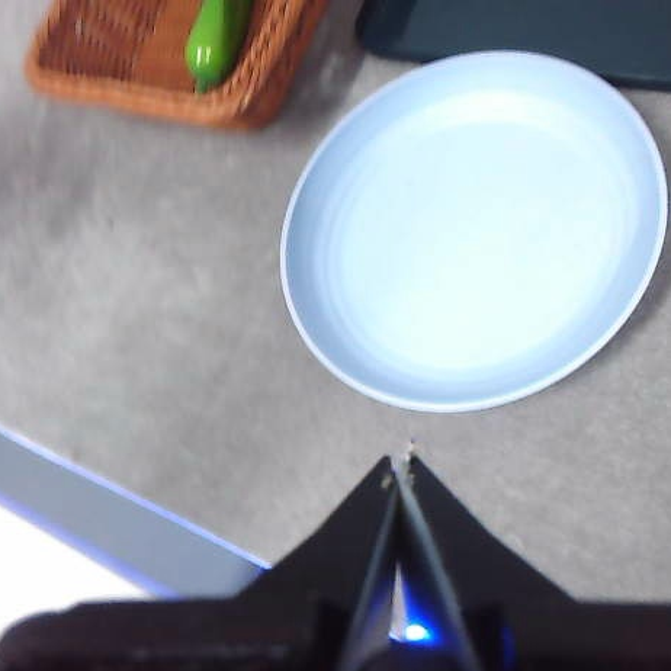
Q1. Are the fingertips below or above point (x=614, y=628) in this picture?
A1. Above.

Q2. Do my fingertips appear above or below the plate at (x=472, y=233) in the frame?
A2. Below.

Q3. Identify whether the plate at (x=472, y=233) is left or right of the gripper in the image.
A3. Right.

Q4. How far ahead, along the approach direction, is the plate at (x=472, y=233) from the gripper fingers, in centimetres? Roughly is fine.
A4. 25 centimetres.

